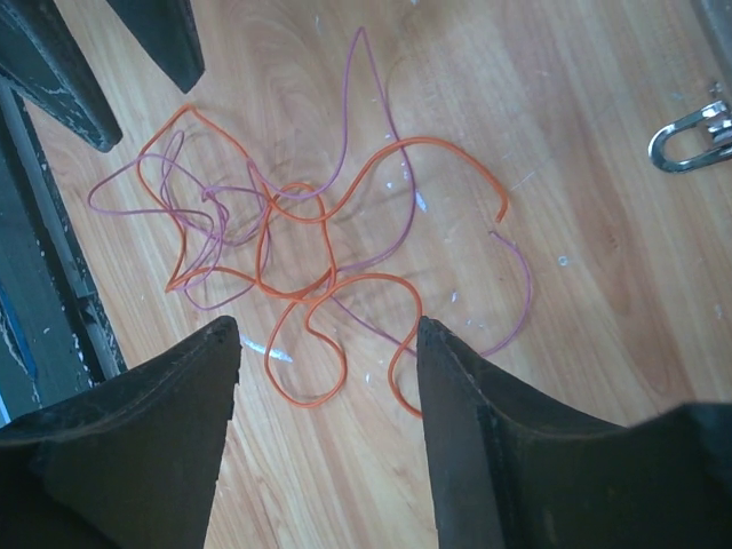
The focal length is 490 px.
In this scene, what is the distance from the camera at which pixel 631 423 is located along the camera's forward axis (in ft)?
0.551

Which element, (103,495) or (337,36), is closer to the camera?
(103,495)

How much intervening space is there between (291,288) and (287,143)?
0.208 ft

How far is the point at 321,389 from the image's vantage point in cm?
22.4

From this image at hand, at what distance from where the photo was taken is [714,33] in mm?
119

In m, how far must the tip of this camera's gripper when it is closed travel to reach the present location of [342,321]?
0.063

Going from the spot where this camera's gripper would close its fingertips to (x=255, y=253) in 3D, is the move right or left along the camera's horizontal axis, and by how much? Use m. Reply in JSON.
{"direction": "left", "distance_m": 0.038}

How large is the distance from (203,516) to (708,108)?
6.62 inches

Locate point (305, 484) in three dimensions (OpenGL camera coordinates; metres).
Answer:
(-0.030, -0.104, -0.241)

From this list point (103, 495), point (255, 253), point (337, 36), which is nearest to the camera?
point (103, 495)

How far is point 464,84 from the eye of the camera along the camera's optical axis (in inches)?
6.63

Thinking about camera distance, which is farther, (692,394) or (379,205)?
(379,205)

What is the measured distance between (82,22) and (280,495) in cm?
26.8

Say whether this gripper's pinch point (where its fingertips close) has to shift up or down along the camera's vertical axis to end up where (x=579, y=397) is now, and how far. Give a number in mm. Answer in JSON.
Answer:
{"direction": "down", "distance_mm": 25}

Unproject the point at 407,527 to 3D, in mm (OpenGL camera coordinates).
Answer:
(18, -112, -218)

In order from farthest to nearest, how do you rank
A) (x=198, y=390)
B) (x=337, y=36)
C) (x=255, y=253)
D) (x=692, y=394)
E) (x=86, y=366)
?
(x=86, y=366) > (x=255, y=253) > (x=337, y=36) > (x=692, y=394) > (x=198, y=390)

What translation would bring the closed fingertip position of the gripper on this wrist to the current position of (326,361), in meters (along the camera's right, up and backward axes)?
(-0.004, -0.022, -0.071)

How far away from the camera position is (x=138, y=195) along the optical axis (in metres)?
0.254

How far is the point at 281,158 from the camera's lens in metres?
0.208

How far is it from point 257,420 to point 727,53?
228 millimetres

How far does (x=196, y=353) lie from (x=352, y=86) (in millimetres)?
124

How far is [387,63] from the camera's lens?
17.9cm

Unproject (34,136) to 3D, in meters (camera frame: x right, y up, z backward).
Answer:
(-0.209, 0.087, -0.296)

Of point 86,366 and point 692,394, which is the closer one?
point 692,394

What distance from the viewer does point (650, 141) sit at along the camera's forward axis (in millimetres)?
148

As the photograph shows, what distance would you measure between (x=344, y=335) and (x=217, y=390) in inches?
3.77

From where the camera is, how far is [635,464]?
0.042 metres
